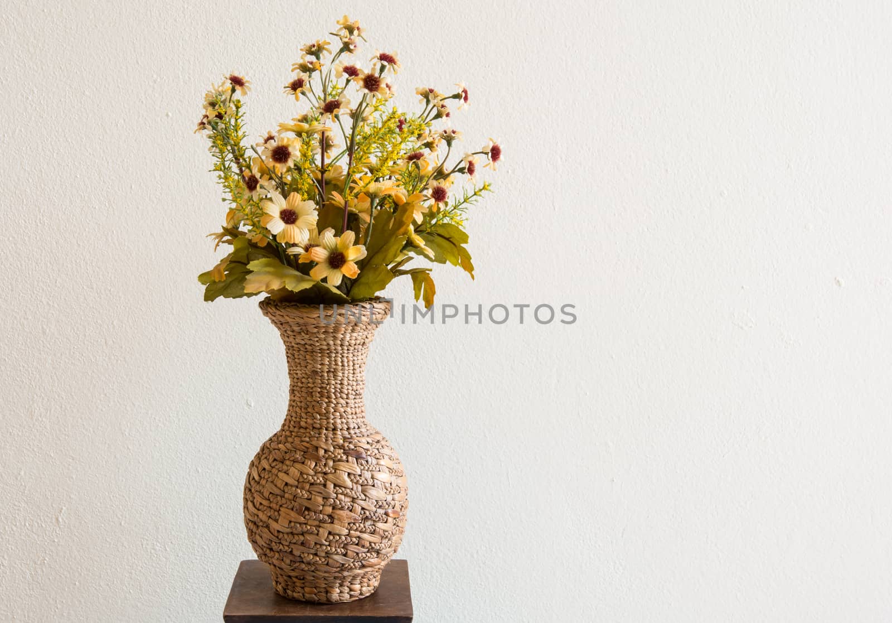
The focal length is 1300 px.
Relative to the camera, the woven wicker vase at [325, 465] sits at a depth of 1.30 m.
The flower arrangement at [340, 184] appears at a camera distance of 1.34 m.
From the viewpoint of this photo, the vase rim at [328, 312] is 1.30 m away.
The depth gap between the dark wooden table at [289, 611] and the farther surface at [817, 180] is 0.41 m.
